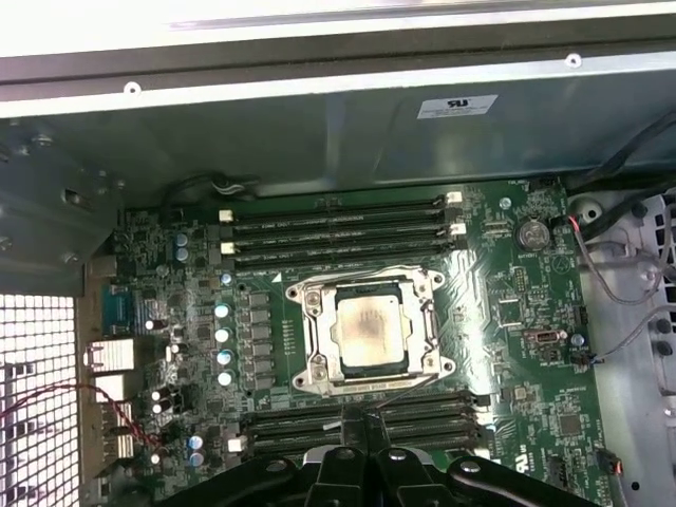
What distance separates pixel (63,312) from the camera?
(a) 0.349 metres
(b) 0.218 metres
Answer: (b)
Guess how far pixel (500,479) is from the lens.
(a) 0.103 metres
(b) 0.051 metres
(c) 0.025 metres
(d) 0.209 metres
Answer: (a)
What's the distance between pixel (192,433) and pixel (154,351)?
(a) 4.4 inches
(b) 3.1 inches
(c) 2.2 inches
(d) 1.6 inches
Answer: (c)
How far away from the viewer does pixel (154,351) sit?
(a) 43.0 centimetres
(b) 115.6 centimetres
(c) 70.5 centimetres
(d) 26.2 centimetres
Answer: (d)
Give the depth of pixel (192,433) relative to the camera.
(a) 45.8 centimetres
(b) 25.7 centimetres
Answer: (b)
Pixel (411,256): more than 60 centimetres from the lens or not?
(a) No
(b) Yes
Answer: (a)
